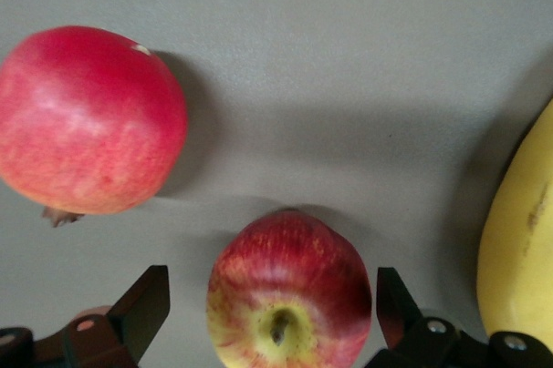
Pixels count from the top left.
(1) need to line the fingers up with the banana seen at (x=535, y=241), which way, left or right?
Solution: Right!
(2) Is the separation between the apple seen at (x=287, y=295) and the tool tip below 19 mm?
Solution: No.
